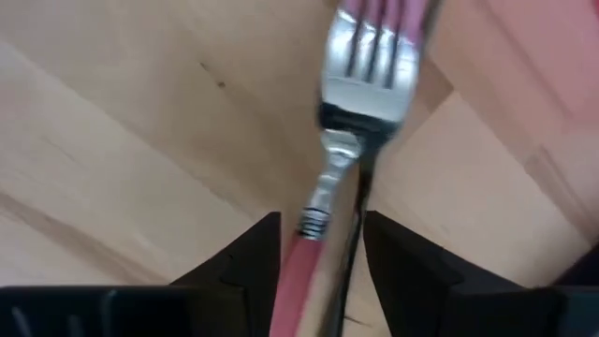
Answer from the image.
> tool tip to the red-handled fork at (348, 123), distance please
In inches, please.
1.5
